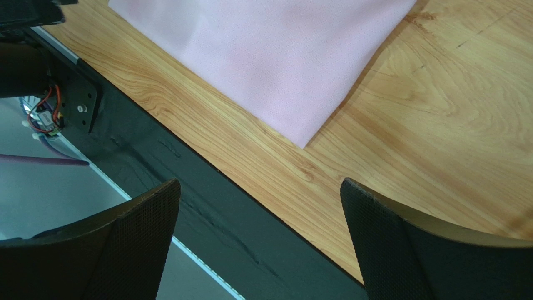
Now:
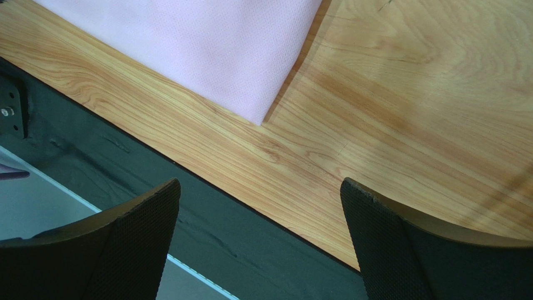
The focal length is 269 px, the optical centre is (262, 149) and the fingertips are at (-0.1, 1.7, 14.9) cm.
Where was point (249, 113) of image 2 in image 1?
[295, 137]
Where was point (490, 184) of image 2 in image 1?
[494, 222]
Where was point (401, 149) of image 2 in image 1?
[419, 183]
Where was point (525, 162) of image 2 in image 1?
[524, 206]
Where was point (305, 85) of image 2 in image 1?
[346, 121]
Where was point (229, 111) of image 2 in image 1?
[277, 133]
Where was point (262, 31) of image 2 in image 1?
[318, 74]
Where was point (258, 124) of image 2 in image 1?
[301, 147]
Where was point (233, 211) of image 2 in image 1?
[262, 219]
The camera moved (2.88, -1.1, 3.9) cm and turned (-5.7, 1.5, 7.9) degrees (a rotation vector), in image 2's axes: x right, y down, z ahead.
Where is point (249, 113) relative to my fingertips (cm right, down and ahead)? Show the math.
Match in image 1: (295, 137)
Lens distortion: small
Without the rotation = (295, 137) rotated by (5.7, -1.5, -7.9) degrees = (284, 106)
Disparity in x = 284 - 249 = 35 px
Pixels from centre = 284 - 262 = 22 px
Depth = (focal length × move right - pixels from centre × move ahead) / disparity = (269 × 2.88 - 22 × 3.9) / 35 = (774.72 - 85.8) / 35 = 688.92 / 35 = 19.7 cm
Right of the camera = (x - centre x) × depth / focal length = (249 - 262) × 19.7 / 269 = -1.0 cm
Down from the camera = (y - centre y) × depth / focal length = (113 - 149) × 19.7 / 269 = -2.6 cm
Offset = (right, down, depth) - fingertips = (-1.0, -2.6, 19.7) - (-0.1, 1.7, 14.9) = (-0.9, -4.3, 4.8) cm
Between the fingers? no
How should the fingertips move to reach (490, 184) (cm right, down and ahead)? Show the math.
Match in image 1: (494, 222)
Lens distortion: small
Without the rotation = (494, 222) rotated by (5.7, -1.5, -7.9) degrees = (484, 162)
Disparity in y = 162 - 184 = -22 px
Pixels from centre = 162 - 149 = 13 px
Depth = (focal length × move down - pixels from centre × move ahead) / disparity = (269 × (-1.1) - 13 × 3.9) / (-22) = (-295.9 - 50.7) / (-22) = -346.6 / (-22) = 15.8 cm
Right of the camera ≈ 13.6 cm
Down from the camera ≈ 2.1 cm
Offset = (right, down, depth) - fingertips = (13.6, 2.1, 15.8) - (-0.1, 1.7, 14.9) = (13.7, 0.4, 0.9) cm
Between the fingers? no
